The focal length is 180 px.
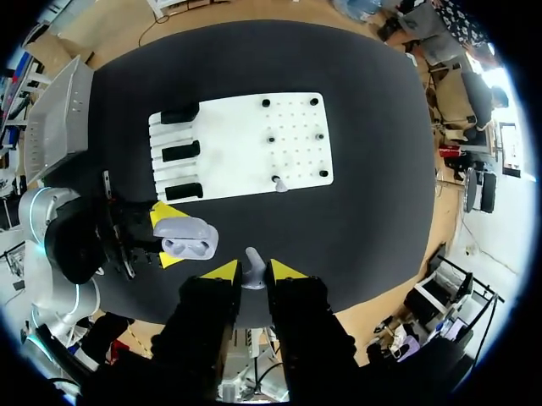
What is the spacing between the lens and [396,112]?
27.4 centimetres

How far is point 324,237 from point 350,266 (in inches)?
4.19

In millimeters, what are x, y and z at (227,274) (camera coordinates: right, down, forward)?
(-17, 41, 87)

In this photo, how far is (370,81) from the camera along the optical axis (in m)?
0.259

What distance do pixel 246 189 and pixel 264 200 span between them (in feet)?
0.114

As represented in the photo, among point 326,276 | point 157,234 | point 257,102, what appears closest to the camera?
point 157,234

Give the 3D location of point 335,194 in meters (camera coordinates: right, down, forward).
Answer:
(0.132, -0.006, 0.296)

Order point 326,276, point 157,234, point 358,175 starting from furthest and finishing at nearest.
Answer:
1. point 326,276
2. point 358,175
3. point 157,234

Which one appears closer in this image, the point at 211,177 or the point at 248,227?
the point at 211,177

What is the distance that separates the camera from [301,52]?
0.242 meters

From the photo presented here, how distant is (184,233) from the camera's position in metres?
0.129

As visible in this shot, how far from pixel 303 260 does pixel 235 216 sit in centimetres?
15.2

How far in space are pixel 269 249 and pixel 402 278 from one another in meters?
0.439

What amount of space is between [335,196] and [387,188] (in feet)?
0.431

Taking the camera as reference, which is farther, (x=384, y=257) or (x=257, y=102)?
(x=384, y=257)

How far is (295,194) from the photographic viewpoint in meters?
0.291

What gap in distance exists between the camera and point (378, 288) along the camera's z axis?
360 millimetres

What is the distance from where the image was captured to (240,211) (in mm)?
290

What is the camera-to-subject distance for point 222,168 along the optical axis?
26.9cm

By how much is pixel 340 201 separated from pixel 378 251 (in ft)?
0.575

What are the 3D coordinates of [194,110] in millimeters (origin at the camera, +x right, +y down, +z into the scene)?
(-91, -120, 214)

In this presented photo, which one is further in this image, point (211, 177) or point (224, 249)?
point (224, 249)

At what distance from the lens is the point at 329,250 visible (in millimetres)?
318
